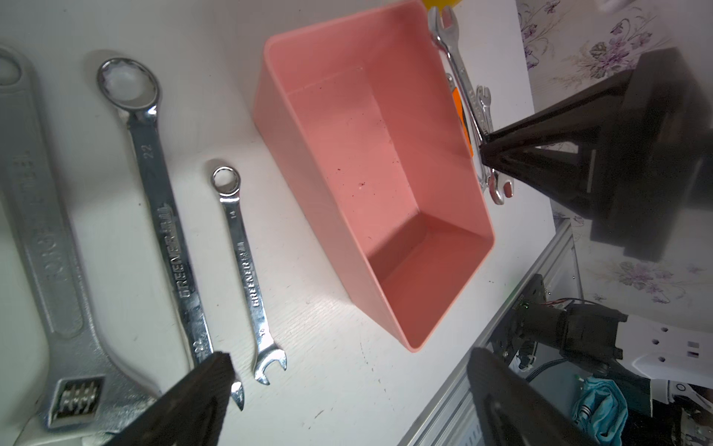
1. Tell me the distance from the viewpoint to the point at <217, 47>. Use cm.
19.7 cm
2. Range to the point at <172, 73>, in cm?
18.1 cm
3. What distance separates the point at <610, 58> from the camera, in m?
0.496 m
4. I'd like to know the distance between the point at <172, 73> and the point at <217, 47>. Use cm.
4.1 cm
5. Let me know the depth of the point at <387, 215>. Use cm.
29.4 cm
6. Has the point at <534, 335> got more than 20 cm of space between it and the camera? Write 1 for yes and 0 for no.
1
